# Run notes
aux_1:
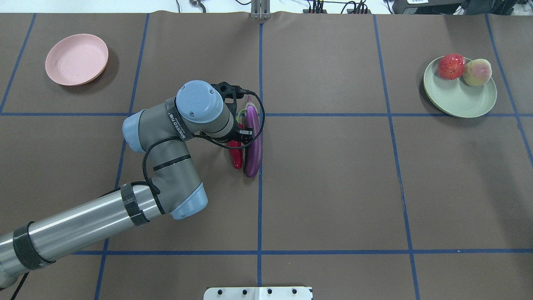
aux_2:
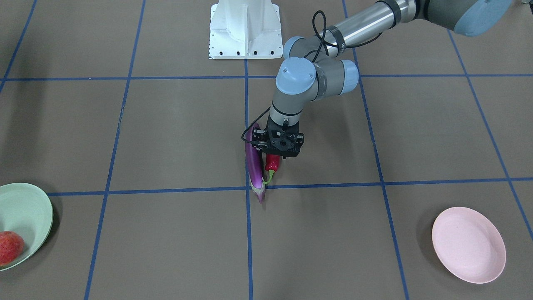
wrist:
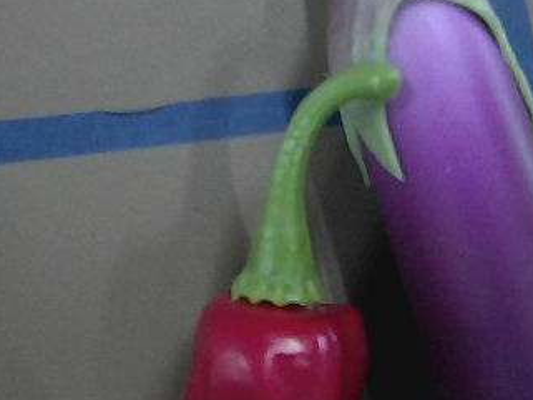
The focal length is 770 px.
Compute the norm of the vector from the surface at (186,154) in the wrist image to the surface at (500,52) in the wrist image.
7.2 cm
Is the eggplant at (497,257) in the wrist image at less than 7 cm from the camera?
no
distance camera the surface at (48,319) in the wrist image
17.2 cm
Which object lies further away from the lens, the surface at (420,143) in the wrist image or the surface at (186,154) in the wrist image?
the surface at (186,154) in the wrist image
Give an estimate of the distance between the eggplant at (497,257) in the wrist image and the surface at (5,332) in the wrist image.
10.5 cm
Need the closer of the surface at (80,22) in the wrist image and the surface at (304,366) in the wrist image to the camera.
the surface at (304,366) in the wrist image
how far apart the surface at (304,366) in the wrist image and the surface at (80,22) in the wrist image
9.4 cm
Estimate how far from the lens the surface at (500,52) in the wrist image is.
15.1 cm
